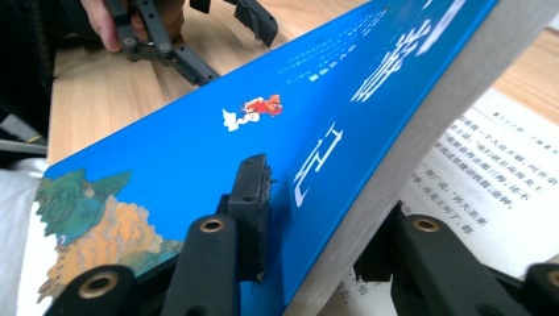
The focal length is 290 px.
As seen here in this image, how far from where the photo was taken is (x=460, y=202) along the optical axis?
0.449 ft

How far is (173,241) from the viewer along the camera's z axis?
12.8 cm

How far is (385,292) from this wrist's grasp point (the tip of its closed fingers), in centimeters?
6.5

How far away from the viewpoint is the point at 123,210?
0.149 metres

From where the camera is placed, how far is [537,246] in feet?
0.392

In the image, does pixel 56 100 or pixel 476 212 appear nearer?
pixel 476 212

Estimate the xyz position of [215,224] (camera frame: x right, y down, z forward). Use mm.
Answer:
(-16, 17, 71)

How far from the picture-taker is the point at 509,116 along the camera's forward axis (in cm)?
15.6

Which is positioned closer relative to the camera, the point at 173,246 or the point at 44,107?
the point at 173,246

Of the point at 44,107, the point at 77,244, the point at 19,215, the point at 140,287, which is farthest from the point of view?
the point at 44,107

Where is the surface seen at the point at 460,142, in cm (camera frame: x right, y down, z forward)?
(9.9, -0.8, 15.4)

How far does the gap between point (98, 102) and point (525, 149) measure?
1.056 feet

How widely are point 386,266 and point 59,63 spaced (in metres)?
0.410

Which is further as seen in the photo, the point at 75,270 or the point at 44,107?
the point at 44,107

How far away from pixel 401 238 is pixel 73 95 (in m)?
0.329

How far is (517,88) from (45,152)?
0.464m

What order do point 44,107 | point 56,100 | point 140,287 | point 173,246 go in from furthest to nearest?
point 44,107 → point 56,100 → point 173,246 → point 140,287

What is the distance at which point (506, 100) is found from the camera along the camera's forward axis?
162mm

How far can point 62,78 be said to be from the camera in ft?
1.024

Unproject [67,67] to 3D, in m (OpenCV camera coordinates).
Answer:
(-0.240, -0.103, 0.323)

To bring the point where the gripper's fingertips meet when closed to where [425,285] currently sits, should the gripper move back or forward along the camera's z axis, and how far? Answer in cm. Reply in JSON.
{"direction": "back", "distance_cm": 5.8}

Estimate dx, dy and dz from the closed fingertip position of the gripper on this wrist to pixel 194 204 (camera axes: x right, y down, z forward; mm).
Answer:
(-50, 16, 26)

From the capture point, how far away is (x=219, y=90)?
187 mm

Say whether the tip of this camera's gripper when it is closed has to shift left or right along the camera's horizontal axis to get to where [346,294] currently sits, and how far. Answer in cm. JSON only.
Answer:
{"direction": "right", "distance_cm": 2.1}

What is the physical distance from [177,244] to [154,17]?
0.528ft

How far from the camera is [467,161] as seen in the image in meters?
0.148

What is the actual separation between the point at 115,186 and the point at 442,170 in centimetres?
17.8
